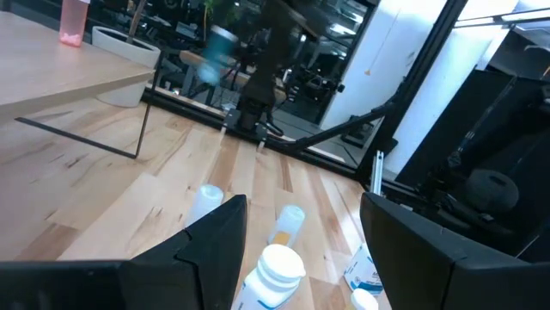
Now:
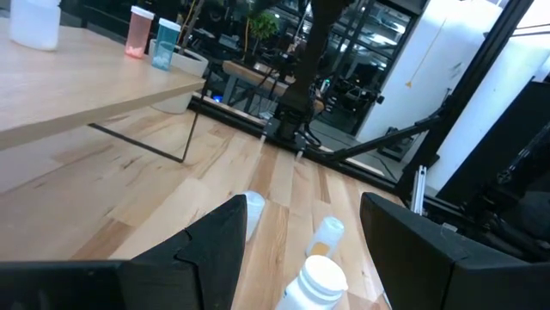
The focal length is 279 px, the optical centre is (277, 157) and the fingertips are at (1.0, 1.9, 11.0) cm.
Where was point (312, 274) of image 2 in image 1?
[269, 263]
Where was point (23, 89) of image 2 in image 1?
out of view
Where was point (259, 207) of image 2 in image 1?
[218, 200]
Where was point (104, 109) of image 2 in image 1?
[37, 101]
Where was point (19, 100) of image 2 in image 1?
out of view
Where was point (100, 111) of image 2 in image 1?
[34, 103]
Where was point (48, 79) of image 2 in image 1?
out of view
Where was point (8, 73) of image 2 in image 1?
out of view
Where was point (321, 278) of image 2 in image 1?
[278, 266]
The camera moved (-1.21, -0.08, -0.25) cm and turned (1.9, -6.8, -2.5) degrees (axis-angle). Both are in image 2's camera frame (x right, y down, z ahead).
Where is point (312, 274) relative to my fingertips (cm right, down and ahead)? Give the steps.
Same point in image 1: (269, 263)
Lens distortion: small
Corrected for the turn = (269, 263) rotated by (-1.9, 6.8, 2.5) degrees = (297, 274)
Disparity in x = 297 - 312 = -15 px
Pixels from centre = 297 - 277 = 20 px
Depth = (focal length * move right - pixels from centre * move ahead) / disparity = (279 * (-1.21) - 20 * (-0.25)) / (-15) = (-337.59 - (-5)) / (-15) = -332.59 / (-15) = 22.2 cm
Right of the camera = (x - centre x) * depth / focal length = (312 - 277) * 22.2 / 279 = 2.8 cm
Down from the camera = (y - centre y) * depth / focal length = (274 - 157) * 22.2 / 279 = 9.3 cm
Offset = (right, down, depth) - fingertips = (2.8, 9.3, 22.2) - (1.0, 1.9, 11.0) = (1.8, 7.4, 11.2) cm
Between the fingers? no
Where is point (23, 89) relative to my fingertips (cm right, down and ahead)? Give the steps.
Same point in image 1: out of view, so can't triangulate
Depth ~ 17.6 cm
Right of the camera ~ -16.2 cm
Down from the camera ~ -4.4 cm
Offset = (right, down, depth) - fingertips = (-16.2, -4.4, 17.6) - (1.0, 1.9, 11.0) = (-17.2, -6.3, 6.6) cm
Between the fingers? no
